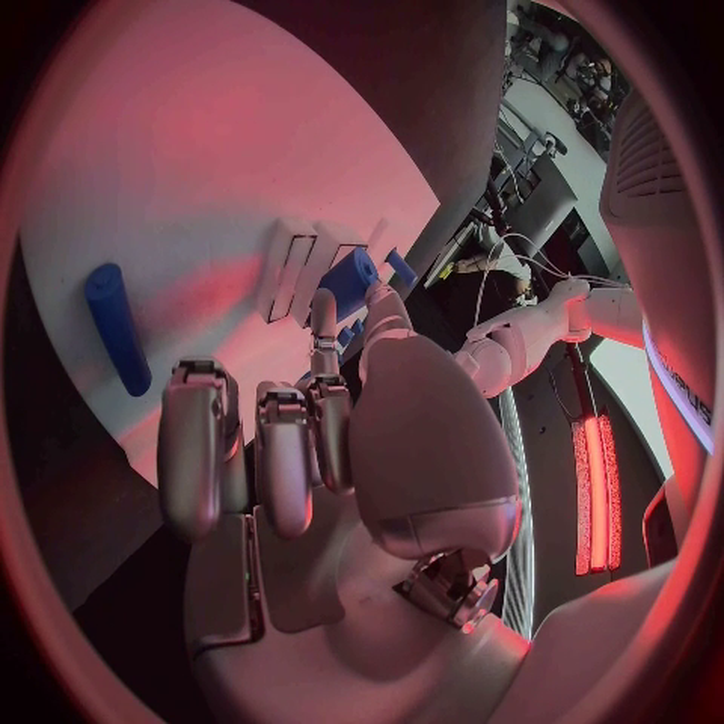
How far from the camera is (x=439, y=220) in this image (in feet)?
1.149

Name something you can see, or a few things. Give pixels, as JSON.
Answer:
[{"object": "bar", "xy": [119, 328]}]

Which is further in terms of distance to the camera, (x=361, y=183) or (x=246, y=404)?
(x=246, y=404)

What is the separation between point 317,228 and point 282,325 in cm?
8.0

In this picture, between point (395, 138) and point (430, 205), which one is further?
point (430, 205)

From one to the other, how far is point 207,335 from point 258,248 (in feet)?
0.173

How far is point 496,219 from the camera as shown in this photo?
0.596 m

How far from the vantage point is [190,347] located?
0.314 feet

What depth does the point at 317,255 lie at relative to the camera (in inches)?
4.68

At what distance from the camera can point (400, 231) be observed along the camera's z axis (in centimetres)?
22.9

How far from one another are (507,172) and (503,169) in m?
0.032

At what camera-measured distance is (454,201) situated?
33.6 centimetres

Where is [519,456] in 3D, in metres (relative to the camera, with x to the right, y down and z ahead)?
(1.816, 0.852, 1.728)

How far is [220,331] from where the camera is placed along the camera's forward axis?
0.366ft

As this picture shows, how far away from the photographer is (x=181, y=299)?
74 millimetres

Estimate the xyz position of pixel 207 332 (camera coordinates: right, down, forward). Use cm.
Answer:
(-8.9, -1.3, 10.2)

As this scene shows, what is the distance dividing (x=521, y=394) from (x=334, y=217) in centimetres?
313.0
